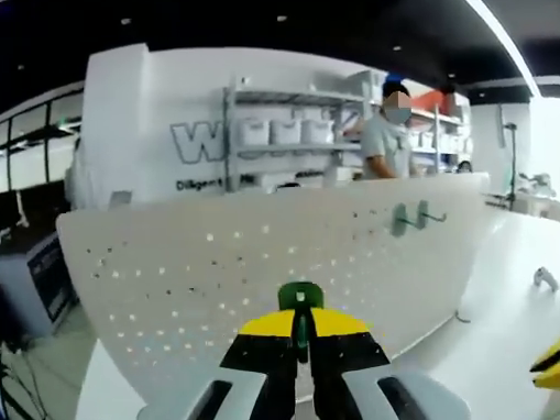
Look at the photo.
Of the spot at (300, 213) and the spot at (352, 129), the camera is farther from the spot at (352, 129).
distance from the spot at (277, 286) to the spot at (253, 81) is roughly 2.7 m
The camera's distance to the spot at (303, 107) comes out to 2.7 m.
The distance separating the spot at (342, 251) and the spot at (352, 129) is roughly 2.8 m.
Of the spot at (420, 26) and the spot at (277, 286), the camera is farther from the spot at (420, 26).
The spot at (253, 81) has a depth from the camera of 2.5 m.
